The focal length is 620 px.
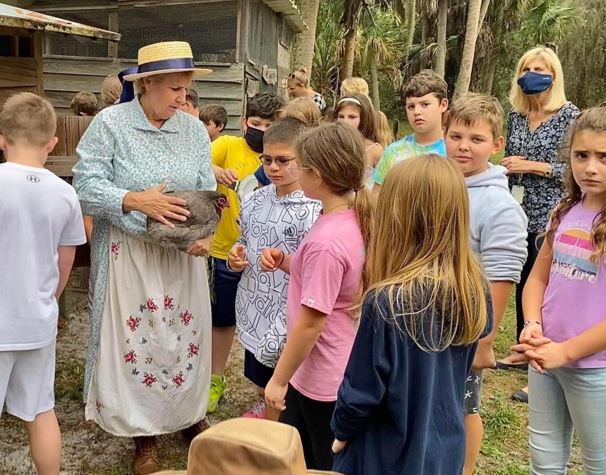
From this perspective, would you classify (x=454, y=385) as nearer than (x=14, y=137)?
Yes

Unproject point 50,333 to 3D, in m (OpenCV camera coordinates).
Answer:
(-1.08, 0.41, 2.59)

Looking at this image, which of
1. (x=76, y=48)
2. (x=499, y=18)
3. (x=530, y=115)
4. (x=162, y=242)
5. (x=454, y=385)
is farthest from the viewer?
(x=499, y=18)

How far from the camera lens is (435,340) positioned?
1.76 metres

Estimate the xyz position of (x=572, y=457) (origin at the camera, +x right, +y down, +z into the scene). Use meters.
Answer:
(1.60, 1.31, 3.72)

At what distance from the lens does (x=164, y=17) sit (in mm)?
9859

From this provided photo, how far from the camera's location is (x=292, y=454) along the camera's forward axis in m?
1.14

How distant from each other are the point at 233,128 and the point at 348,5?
12796mm

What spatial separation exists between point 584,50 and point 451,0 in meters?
6.84

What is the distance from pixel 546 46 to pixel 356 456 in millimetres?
3872

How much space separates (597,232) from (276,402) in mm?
1316

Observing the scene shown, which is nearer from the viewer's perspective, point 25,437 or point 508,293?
point 508,293

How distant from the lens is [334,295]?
2.23m

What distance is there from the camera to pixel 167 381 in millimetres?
3185

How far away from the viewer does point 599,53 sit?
28.2 m

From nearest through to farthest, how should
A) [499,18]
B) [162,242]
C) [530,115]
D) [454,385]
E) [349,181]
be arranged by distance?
[454,385], [349,181], [162,242], [530,115], [499,18]

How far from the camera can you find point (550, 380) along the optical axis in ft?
8.03

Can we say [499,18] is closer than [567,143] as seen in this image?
No

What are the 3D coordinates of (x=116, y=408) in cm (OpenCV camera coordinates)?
(-95, 87, 308)

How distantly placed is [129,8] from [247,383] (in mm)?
7684

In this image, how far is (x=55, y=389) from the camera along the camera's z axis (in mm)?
4047

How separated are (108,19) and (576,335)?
383 inches

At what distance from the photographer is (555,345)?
222 cm
